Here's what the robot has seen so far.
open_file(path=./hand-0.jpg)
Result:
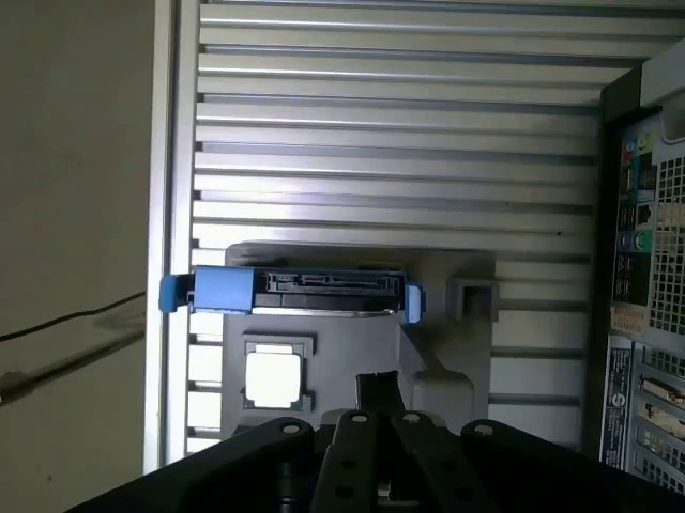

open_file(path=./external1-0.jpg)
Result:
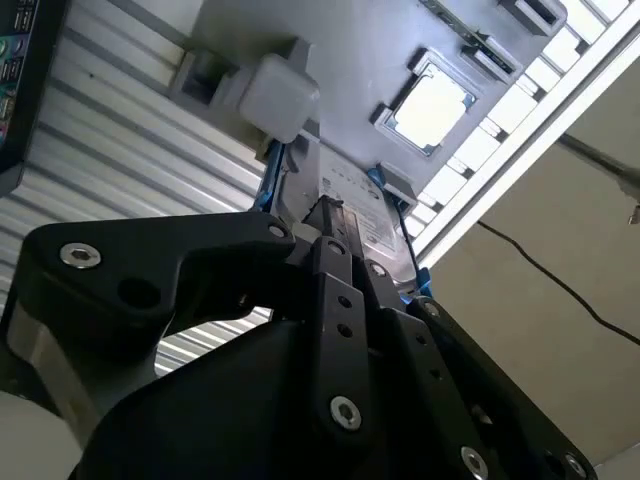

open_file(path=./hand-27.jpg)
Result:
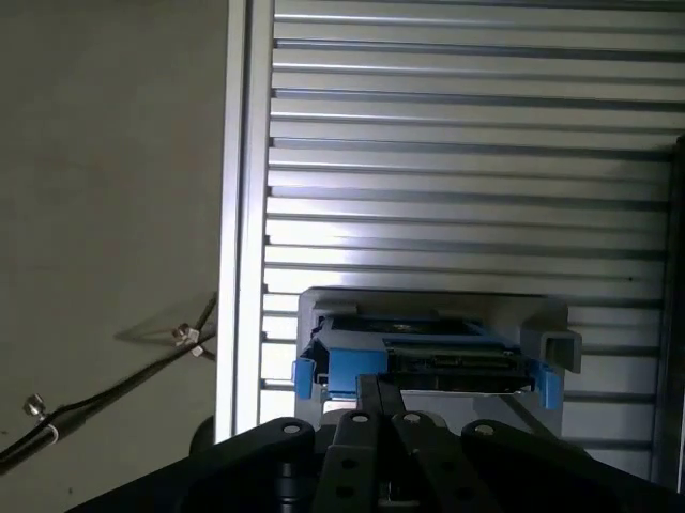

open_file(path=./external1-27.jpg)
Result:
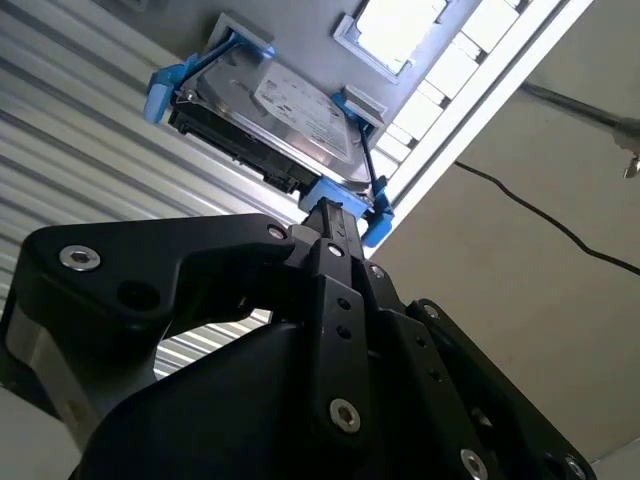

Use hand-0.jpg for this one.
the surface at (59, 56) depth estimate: 117.3 cm
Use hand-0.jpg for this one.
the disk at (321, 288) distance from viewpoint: 19.2 cm
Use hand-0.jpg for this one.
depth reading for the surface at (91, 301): 117.4 cm
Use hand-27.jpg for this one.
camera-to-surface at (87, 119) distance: 117.3 cm
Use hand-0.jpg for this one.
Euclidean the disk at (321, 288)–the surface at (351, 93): 21.2 cm
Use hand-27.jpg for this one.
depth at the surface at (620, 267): 34.3 cm
